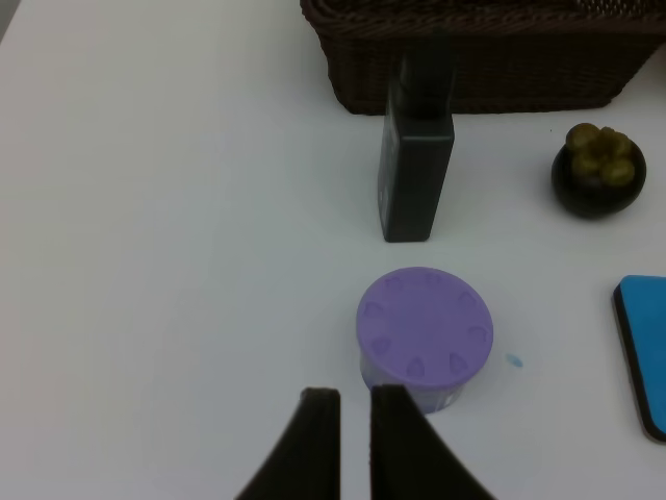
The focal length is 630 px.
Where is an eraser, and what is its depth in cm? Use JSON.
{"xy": [643, 345], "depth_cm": 39.2}
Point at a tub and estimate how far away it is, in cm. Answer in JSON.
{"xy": [425, 333], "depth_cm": 34.7}
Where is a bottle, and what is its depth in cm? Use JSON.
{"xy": [418, 166], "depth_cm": 38.3}
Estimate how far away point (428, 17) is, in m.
0.430
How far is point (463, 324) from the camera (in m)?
0.351
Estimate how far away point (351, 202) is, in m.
0.471
